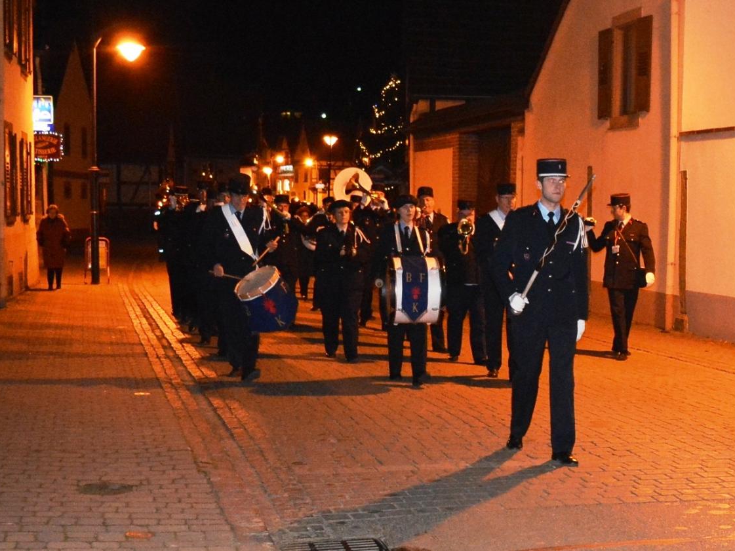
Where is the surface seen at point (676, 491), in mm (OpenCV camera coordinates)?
(1953, 1365, 6951)

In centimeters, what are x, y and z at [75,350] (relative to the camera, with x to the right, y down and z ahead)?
(-363, 93, 1365)

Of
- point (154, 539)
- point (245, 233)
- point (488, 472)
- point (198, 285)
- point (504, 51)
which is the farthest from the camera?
point (504, 51)

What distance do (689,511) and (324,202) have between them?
11.3m

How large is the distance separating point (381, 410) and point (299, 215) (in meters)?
11.1

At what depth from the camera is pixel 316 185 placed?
3875 cm

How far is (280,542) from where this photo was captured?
19.8 ft

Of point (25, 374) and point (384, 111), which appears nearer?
point (25, 374)

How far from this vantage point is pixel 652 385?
11055 mm

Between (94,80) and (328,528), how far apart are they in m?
19.9

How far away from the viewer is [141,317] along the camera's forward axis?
715 inches

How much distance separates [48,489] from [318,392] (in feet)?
13.3

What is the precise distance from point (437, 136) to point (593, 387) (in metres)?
16.3

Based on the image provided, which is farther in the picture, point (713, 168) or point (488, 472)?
point (713, 168)

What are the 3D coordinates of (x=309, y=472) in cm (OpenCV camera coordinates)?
(-39, 134, 749)

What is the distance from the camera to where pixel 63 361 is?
12.6 m

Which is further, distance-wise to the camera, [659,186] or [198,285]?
[659,186]

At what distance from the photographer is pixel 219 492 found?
6.99 meters

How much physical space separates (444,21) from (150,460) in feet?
76.2

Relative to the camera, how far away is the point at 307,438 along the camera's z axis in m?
8.55

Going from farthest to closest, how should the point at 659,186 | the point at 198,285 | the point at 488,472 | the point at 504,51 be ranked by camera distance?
1. the point at 504,51
2. the point at 659,186
3. the point at 198,285
4. the point at 488,472

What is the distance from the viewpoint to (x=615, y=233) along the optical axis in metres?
13.3

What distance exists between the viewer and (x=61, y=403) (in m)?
9.91
